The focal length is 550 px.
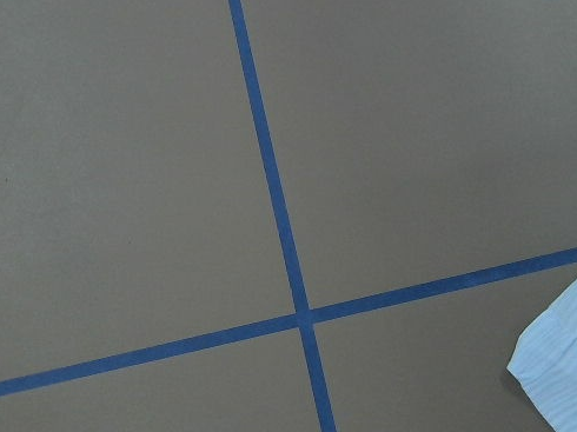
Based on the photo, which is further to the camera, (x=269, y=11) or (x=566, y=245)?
(x=269, y=11)

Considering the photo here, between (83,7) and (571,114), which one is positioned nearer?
(571,114)

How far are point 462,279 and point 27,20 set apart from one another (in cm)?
42.3

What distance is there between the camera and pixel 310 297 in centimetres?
39.4

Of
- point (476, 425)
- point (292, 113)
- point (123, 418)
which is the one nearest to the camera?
point (476, 425)

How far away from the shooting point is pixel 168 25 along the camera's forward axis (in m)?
0.463

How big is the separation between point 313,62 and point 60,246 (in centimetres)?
24.5

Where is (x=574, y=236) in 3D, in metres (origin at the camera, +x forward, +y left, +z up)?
(0.382, -0.201, -0.014)

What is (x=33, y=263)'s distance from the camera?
1.394ft

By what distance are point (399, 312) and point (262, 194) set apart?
133 mm

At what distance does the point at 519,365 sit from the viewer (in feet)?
1.187

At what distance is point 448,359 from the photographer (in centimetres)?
37.2

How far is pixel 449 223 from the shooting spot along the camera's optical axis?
395 mm

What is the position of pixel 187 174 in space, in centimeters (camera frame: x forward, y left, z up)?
(42.8, 7.8, 3.2)

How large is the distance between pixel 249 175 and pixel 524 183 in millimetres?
204

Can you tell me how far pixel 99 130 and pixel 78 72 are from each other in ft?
0.191

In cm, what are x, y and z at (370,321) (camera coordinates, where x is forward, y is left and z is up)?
(38.4, -5.7, -7.4)

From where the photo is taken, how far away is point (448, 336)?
376mm

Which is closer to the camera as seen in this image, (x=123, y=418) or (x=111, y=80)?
(x=123, y=418)

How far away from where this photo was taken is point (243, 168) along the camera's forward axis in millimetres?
423

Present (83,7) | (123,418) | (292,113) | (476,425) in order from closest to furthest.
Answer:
(476,425), (123,418), (292,113), (83,7)

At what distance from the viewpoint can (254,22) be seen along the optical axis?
45.4 centimetres

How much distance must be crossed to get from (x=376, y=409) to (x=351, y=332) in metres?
0.053
